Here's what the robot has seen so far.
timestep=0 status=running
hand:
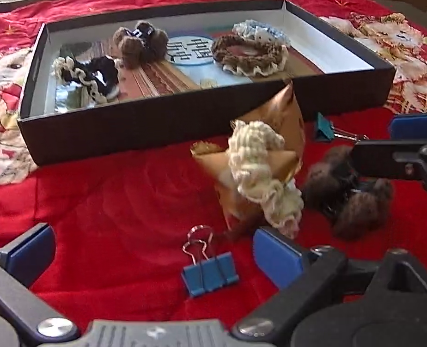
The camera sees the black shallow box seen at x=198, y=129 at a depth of 248 millimetres.
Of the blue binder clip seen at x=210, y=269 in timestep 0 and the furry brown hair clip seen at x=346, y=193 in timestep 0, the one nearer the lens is the blue binder clip.
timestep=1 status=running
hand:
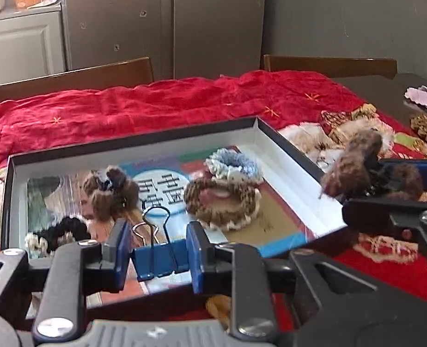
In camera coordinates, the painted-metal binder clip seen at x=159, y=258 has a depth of 131 millimetres.
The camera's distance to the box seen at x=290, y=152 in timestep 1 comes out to 412 millimetres.
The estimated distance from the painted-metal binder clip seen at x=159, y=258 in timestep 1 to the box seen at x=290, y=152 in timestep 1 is 309 millimetres.
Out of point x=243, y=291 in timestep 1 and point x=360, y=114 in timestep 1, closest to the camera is point x=243, y=291 in timestep 1.
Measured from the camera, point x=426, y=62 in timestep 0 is 399 millimetres away.
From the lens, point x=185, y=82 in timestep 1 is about 637 millimetres away.
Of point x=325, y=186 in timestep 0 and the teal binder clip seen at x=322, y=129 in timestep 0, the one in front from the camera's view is point x=325, y=186 in timestep 0.
